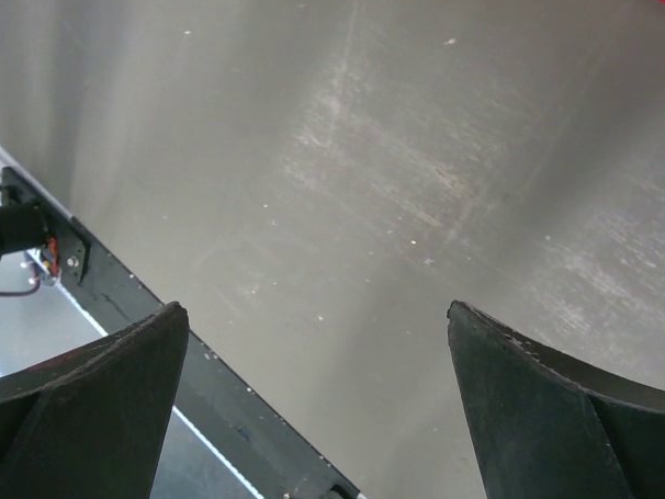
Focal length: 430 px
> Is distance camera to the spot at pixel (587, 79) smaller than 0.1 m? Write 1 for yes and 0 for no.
0
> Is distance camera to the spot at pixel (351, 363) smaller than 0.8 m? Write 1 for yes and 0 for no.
1
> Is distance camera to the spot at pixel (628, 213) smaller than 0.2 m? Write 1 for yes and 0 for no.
0
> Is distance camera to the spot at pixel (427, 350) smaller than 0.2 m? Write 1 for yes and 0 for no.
0
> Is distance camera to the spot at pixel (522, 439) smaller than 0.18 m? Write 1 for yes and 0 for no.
1
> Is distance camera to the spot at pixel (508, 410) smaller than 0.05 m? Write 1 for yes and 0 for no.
0
